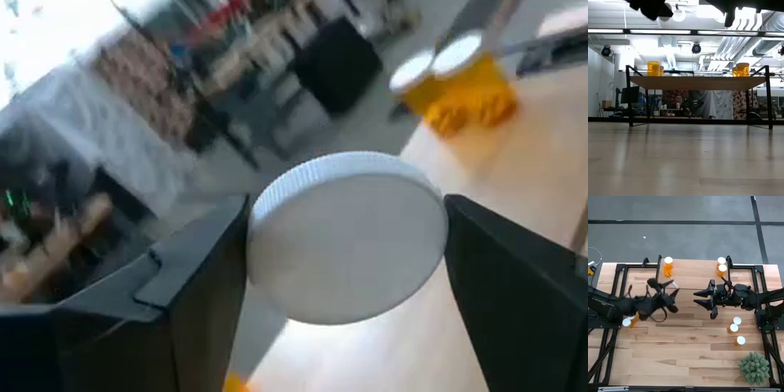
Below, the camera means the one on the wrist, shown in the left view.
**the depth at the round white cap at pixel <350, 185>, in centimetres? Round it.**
9 centimetres.

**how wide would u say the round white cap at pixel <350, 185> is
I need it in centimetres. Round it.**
4 centimetres.

